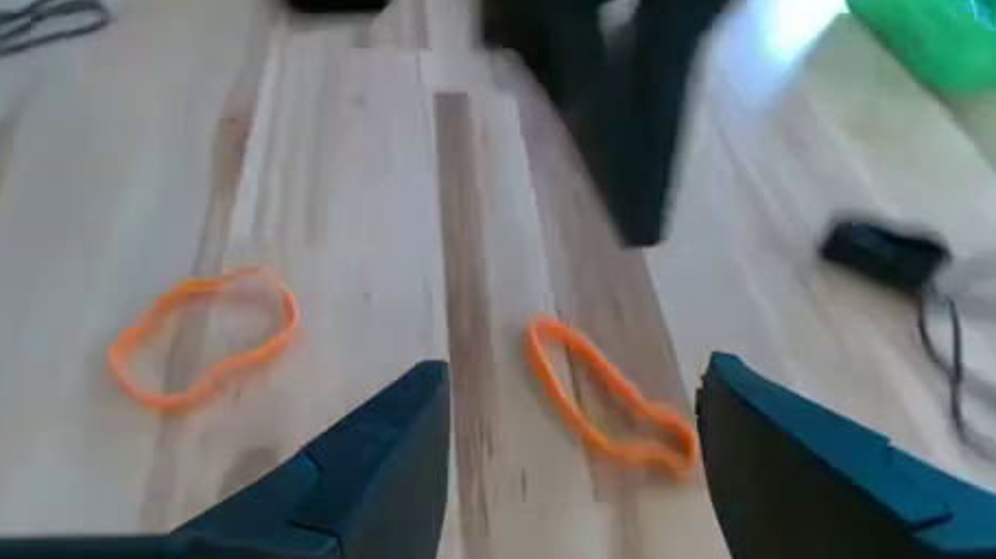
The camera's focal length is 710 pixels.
Relative to the jaws, the side-to-side position of the green basket at x=970, y=12 is 0.249 m to the right.
The vertical component of the green basket at x=970, y=12's offset from the gripper axis, in the wrist image, is 0.050 m up.
